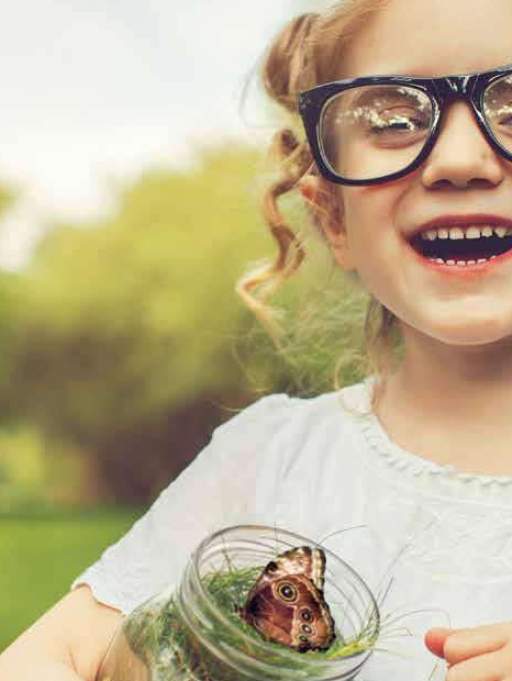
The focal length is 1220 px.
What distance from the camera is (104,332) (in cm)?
2050

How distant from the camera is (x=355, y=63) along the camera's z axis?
1377mm

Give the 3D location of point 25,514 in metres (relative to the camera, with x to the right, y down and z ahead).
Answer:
(-3.34, 2.52, 17.53)

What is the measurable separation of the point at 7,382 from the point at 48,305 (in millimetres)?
1653

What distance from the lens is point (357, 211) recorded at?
1.34m

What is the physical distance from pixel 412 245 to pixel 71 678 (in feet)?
1.85

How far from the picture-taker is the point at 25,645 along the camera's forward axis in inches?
48.2

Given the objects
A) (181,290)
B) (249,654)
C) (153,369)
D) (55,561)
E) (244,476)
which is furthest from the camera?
(153,369)

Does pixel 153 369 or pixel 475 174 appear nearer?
pixel 475 174

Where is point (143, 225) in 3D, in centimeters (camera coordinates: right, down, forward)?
(-184, -186, 2008)

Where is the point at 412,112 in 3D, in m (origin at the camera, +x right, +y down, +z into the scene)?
(0.16, -0.23, 1.27)

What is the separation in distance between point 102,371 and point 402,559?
19.8 meters

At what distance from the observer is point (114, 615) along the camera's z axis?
1.30 m

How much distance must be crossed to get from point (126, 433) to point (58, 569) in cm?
881

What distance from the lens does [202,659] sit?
103 centimetres

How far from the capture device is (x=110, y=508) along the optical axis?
1968 cm

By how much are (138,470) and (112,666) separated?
19.2m

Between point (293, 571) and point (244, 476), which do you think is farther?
point (244, 476)

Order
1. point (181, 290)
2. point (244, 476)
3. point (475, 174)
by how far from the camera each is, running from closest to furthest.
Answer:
point (475, 174), point (244, 476), point (181, 290)

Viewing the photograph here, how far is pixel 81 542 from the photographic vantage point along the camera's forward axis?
12577 millimetres

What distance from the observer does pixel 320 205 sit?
154cm

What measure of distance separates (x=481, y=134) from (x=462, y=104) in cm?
4

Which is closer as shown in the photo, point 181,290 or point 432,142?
point 432,142
